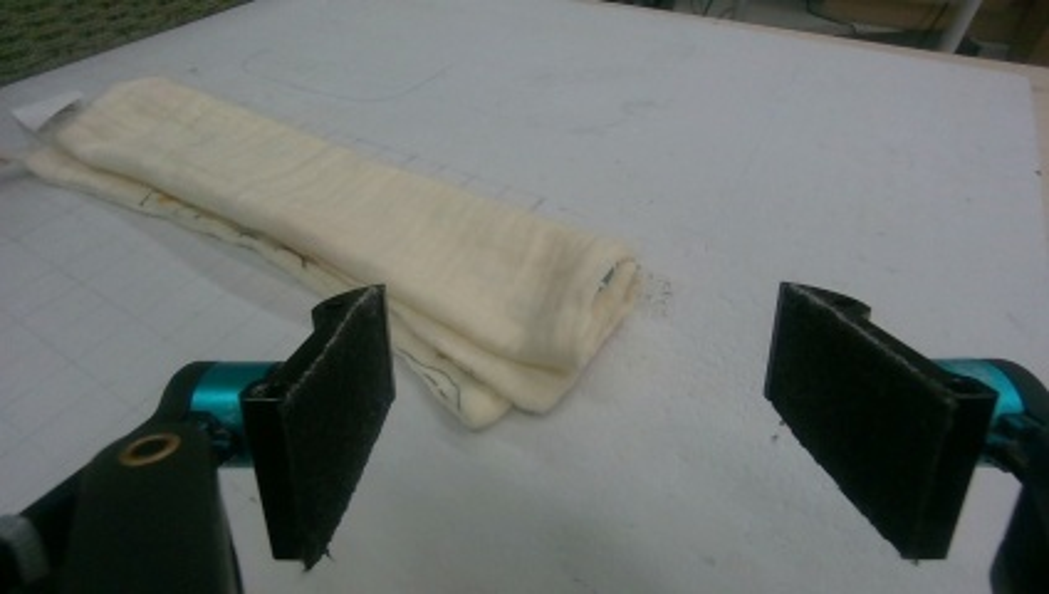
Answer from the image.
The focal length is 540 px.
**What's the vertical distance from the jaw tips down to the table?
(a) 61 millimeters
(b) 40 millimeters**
a

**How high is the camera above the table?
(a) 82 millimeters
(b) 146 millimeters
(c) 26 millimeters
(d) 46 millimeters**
b

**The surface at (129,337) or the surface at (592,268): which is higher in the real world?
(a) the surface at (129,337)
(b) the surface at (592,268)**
b

